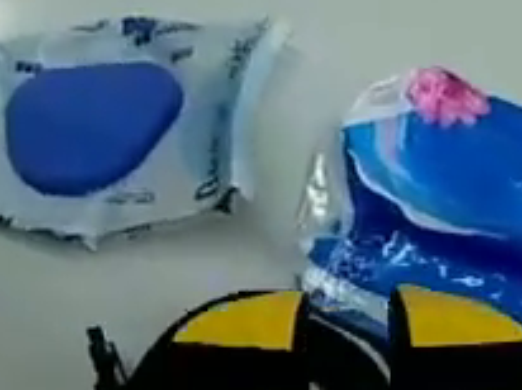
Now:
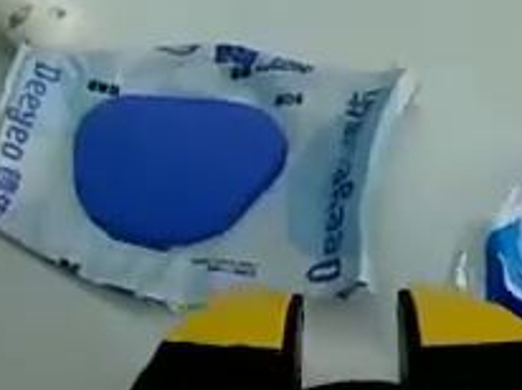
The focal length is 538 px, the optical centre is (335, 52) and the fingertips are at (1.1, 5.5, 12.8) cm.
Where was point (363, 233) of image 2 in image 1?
[236, 150]
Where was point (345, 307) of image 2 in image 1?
[231, 220]
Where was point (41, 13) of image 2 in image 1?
out of view
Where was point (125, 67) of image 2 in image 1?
[45, 47]
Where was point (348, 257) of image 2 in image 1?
[225, 173]
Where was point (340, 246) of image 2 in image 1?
[220, 166]
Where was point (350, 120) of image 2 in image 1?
[234, 64]
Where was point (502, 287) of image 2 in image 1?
[360, 183]
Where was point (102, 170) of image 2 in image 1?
[29, 137]
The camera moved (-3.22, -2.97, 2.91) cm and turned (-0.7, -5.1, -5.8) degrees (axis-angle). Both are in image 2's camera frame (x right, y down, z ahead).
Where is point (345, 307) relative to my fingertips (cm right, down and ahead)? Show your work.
Same point in image 1: (231, 220)
Lens distortion: too large to triangulate
Depth ≈ 18.3 cm
Right of the camera ≈ 0.4 cm
Down from the camera ≈ 9.5 cm
Offset = (right, down, depth) − fingertips = (0.4, 9.5, 18.3) − (1.1, 5.5, 12.8) = (-0.7, 4.0, 5.5) cm
Between the fingers? no
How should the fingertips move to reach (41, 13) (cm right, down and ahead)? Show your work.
Same point in image 1: out of view, so can't triangulate
Depth ≈ 28.5 cm
Right of the camera ≈ -17.4 cm
Down from the camera ≈ -2.3 cm
Offset = (right, down, depth) − fingertips = (-17.4, -2.3, 28.5) − (1.1, 5.5, 12.8) = (-18.5, -7.8, 15.7) cm
Between the fingers? no
